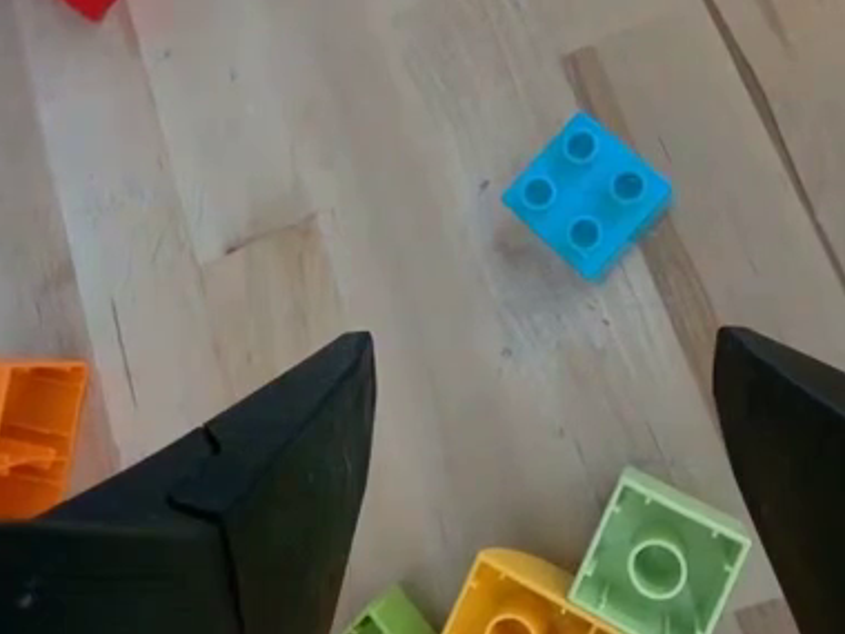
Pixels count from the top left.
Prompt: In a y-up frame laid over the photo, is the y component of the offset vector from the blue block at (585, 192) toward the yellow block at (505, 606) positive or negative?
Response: Negative

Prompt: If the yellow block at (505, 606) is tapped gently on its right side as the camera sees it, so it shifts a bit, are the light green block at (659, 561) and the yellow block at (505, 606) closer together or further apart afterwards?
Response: Further apart

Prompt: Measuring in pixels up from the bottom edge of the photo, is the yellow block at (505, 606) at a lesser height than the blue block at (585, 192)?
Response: Yes

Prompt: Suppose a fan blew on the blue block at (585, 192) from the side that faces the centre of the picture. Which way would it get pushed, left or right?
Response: Right

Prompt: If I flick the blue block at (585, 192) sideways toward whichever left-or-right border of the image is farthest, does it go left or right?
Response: Left

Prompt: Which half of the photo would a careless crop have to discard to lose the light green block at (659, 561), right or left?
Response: Right

